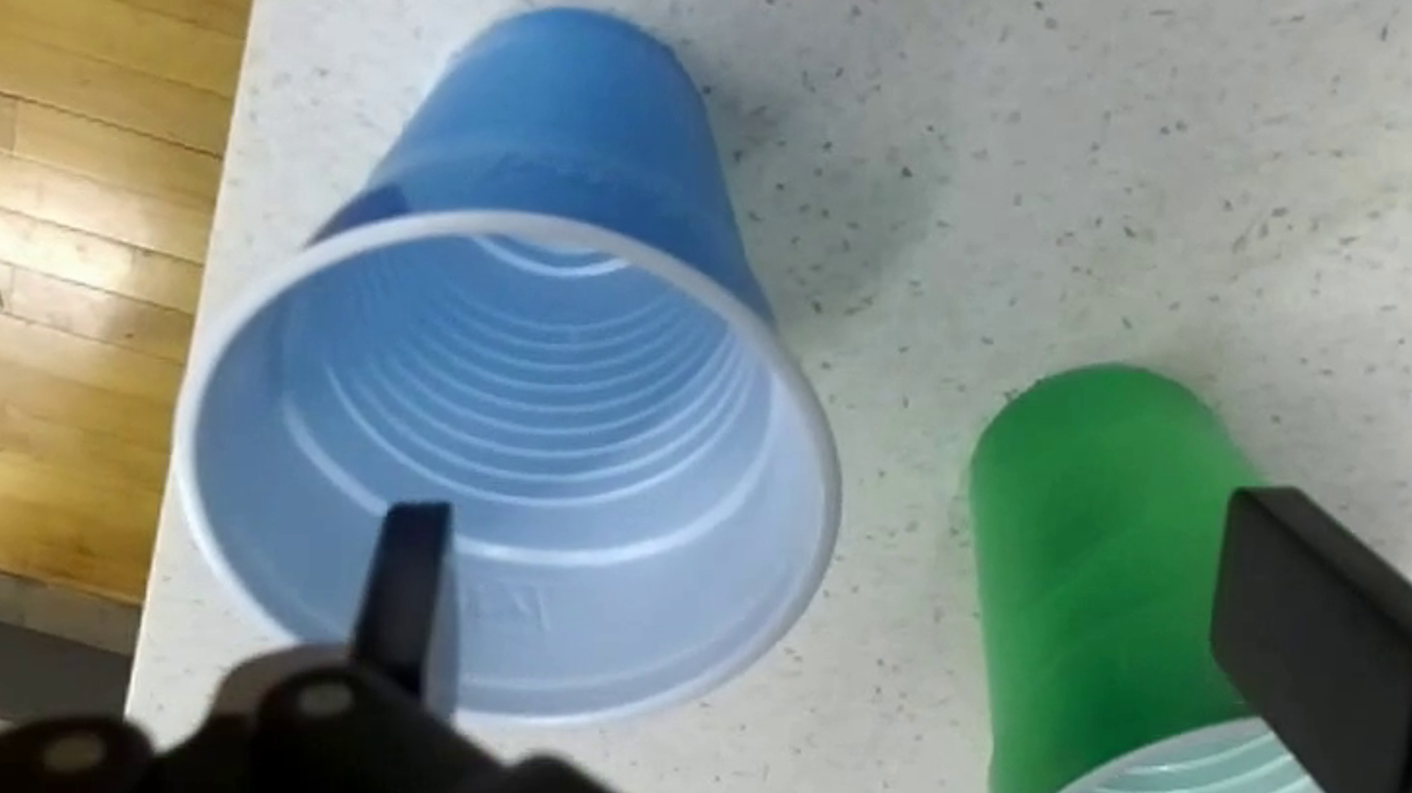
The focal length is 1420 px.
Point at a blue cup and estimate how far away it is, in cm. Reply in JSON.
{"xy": [502, 356], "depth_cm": 27.0}
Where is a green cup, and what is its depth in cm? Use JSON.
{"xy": [1115, 716], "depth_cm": 23.2}
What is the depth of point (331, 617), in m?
0.22
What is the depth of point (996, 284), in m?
0.31
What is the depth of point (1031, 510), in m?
0.29
